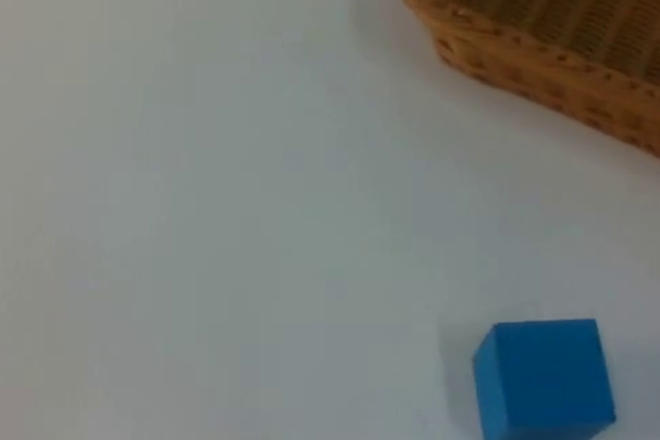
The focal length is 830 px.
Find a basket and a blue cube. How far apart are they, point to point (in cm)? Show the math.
Basket: pixel (608, 29), depth ≈ 51.4 cm
Blue cube: pixel (541, 382), depth ≈ 37.3 cm
Difference in the image plane ≈ 21.5 cm
Depth difference = 51.4 - 37.3 = 14.1 cm
Straight-line distance = √(difference in the image plane² + depth difference²) = √(21.5² + 14.1²) = 25.7 cm
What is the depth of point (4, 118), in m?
0.484
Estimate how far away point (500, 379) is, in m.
0.376
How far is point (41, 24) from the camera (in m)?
0.516
